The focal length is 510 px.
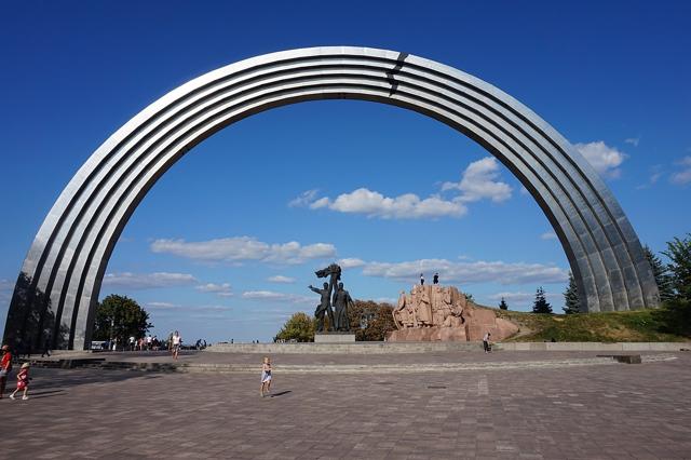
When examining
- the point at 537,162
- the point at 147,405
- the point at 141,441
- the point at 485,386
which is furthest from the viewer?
the point at 537,162

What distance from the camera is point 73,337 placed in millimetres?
32312

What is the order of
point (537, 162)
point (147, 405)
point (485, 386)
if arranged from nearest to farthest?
1. point (147, 405)
2. point (485, 386)
3. point (537, 162)

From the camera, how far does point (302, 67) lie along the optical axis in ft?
117

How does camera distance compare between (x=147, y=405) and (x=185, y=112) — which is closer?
(x=147, y=405)

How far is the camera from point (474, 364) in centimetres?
1753

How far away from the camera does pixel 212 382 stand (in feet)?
48.2

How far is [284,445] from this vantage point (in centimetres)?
680

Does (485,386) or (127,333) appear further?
(127,333)

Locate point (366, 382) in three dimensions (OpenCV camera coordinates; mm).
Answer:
(581, 4219, 13977)

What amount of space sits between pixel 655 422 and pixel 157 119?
33.7m

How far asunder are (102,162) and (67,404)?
86.6 feet

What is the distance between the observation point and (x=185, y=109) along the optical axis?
35.0 m

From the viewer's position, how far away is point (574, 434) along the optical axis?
7.16 m

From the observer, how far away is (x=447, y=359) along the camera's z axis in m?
20.5

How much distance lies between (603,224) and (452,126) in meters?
12.5

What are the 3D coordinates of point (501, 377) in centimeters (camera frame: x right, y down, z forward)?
(457, 432, 1483)

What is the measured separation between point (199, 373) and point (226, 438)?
11.1m

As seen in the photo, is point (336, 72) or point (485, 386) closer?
point (485, 386)

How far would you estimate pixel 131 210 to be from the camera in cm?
3497

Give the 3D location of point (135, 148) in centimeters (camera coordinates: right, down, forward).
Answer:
(-1424, -553, 3431)

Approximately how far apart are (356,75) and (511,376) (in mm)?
26364

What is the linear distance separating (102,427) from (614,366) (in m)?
17.2
